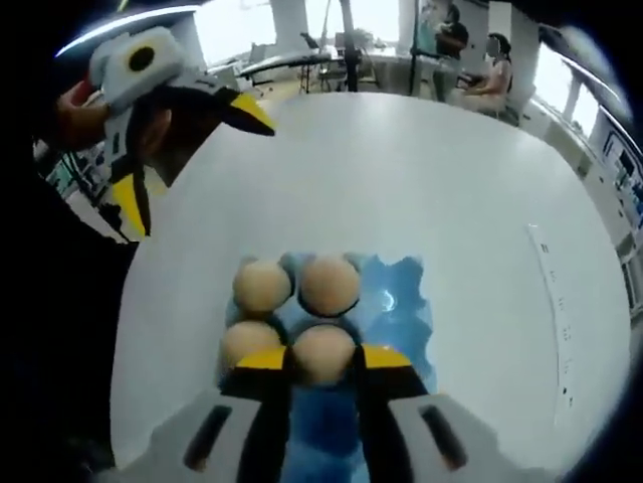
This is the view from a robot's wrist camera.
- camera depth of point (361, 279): 146 millimeters
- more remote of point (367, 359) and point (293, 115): point (293, 115)
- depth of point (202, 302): 183 millimeters
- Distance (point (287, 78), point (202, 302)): 4450 millimeters
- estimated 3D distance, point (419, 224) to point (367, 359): 164 millimeters
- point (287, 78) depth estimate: 3099 millimeters
